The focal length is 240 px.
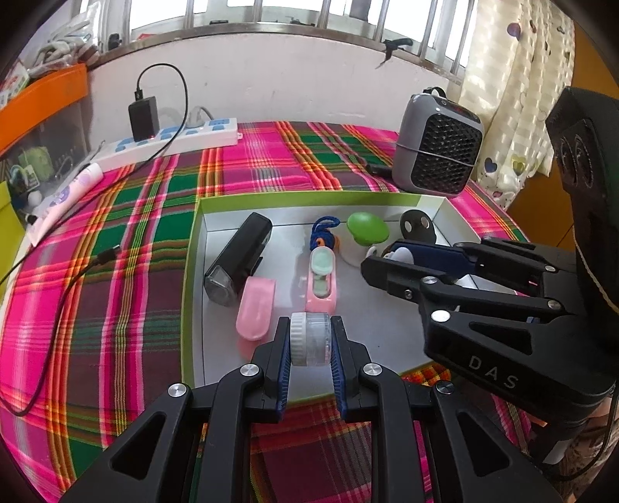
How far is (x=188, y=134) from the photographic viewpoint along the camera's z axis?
10.77 inches

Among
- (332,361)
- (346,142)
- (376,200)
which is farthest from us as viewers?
(346,142)

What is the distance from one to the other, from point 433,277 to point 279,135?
35.1cm

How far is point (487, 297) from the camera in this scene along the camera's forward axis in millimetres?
75

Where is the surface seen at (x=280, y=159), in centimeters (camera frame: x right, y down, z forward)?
(-3.8, -13.4, 28.8)

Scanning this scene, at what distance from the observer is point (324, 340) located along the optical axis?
4.04 inches

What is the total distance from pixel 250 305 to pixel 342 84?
0.524 meters

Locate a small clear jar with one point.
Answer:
[310,339]

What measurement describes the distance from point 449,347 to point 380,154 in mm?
358

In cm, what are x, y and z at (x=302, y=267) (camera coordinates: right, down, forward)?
(-0.5, 0.3, 17.5)

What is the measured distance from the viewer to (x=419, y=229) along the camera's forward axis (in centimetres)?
19.7

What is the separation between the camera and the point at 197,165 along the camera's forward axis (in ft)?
0.851

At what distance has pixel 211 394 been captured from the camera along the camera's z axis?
2.65 inches

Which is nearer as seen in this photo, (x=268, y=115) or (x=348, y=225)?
(x=348, y=225)

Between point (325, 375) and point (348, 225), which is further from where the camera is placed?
point (348, 225)

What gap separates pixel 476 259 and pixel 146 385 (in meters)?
0.209

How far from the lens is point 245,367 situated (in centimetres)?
7.9

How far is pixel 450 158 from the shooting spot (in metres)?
0.227

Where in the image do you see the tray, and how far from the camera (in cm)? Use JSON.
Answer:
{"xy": [387, 325], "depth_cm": 15.3}
